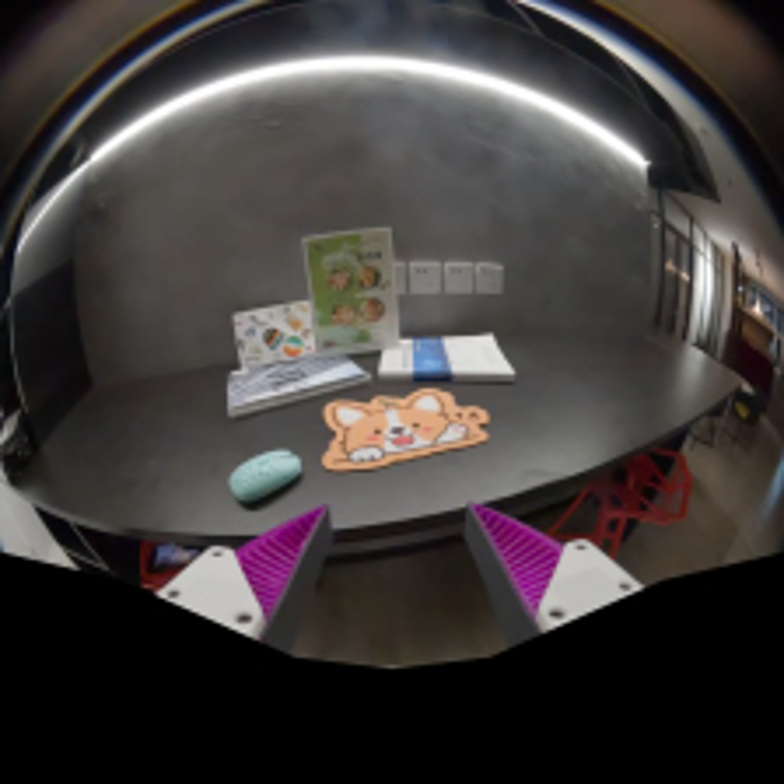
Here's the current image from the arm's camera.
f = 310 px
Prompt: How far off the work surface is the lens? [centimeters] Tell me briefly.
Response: It's 27.8 cm up.

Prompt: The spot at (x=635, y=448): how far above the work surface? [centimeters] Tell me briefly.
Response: Its height is 0.0 cm.

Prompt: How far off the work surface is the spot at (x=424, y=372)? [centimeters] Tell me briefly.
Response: Its height is 1.9 cm.

